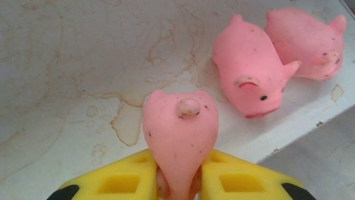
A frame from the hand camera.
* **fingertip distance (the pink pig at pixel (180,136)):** 2.4 cm
